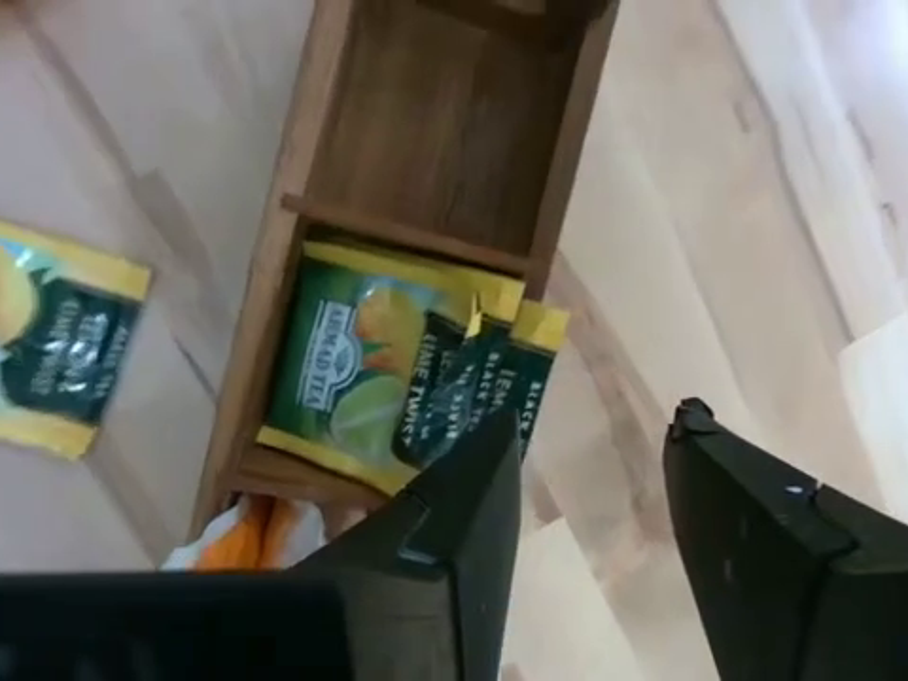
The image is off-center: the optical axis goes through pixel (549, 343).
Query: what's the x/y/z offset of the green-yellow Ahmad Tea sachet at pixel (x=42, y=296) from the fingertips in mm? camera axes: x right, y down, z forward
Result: (-167, -31, 80)
